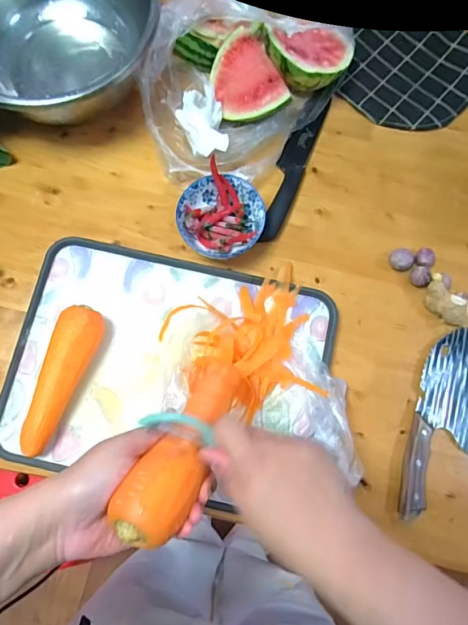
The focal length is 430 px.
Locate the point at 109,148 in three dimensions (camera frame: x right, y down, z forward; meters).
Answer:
(-0.176, -0.233, 0.613)

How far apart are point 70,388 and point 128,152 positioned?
0.336m

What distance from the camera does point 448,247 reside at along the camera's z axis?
23.30 inches

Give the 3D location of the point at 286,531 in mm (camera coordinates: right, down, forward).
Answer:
(37, 154, 304)

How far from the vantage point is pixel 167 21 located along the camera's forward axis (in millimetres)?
563

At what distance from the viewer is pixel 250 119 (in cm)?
58.3

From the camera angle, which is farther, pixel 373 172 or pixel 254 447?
pixel 373 172

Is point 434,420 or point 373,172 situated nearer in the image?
point 434,420

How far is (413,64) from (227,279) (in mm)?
433

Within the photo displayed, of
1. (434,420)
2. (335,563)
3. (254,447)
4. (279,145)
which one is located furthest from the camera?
(279,145)

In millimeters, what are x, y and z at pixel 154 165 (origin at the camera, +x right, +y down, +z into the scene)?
(-111, -207, 608)

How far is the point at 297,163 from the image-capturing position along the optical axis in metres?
0.606

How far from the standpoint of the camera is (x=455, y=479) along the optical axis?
0.526m

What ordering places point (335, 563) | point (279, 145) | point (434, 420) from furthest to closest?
point (279, 145) → point (434, 420) → point (335, 563)

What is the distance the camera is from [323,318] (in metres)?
0.554

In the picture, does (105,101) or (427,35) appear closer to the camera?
(105,101)

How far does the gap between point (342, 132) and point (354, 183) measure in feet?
0.264

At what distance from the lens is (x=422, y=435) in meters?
0.523

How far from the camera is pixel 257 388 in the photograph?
0.522m

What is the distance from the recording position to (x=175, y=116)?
574 millimetres

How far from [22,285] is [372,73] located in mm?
583

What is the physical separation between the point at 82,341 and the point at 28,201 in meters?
0.234

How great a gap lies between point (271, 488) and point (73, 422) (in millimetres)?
303
